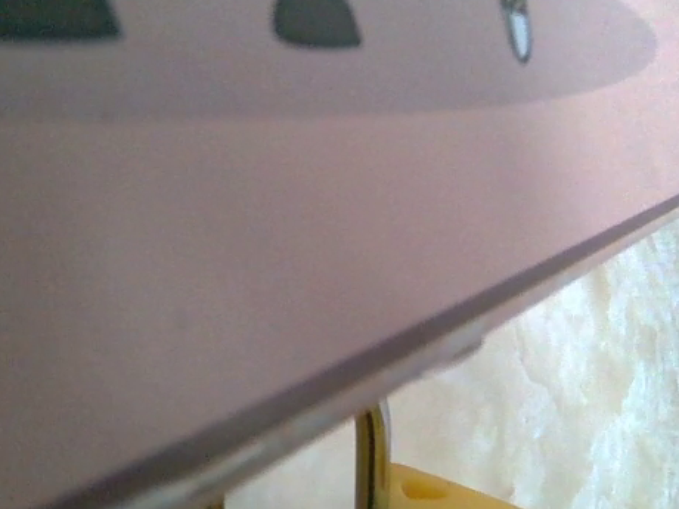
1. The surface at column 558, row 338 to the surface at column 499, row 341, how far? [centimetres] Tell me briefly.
Close to 5.3 cm.
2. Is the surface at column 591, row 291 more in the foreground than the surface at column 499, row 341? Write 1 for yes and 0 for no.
0
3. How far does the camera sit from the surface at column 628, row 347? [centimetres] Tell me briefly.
Somewhere near 32.5 cm.
